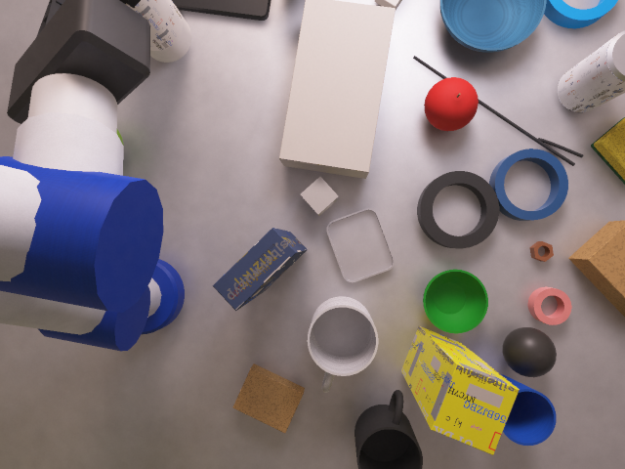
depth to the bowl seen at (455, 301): 0.624 m.
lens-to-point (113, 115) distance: 0.310 m.
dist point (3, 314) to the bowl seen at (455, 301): 0.538 m.
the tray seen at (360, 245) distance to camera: 0.634 m.
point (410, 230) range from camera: 0.633 m.
